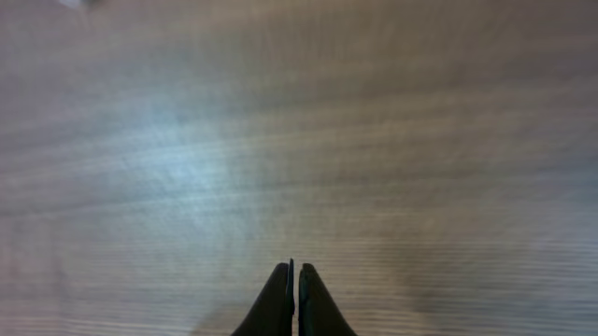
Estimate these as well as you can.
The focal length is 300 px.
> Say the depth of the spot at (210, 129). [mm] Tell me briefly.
From where the picture was taken, the spot at (210, 129) is about 172 mm away.
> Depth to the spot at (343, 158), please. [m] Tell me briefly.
The z-distance from the camera to the spot at (343, 158) is 0.154 m.
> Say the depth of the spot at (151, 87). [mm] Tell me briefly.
The range from the camera to the spot at (151, 87) is 183 mm.
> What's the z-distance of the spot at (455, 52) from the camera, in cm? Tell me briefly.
Seen from the camera, the spot at (455, 52) lies at a depth of 14.4 cm.
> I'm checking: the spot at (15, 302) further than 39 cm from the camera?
Nope
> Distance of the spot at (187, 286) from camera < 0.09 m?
Nope
